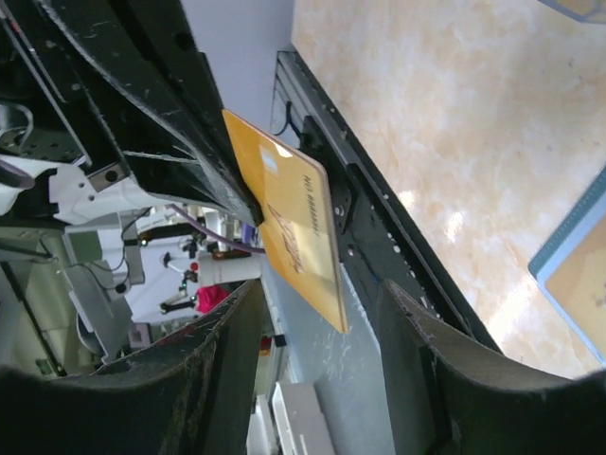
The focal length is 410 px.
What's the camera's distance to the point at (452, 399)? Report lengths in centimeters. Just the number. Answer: 6
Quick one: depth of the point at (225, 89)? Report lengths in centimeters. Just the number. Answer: 78
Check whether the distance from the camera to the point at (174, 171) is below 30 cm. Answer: Yes.
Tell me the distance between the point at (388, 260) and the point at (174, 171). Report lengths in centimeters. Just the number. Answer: 28
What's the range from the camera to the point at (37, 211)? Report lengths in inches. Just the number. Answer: 19
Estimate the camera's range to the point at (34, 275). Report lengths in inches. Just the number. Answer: 169
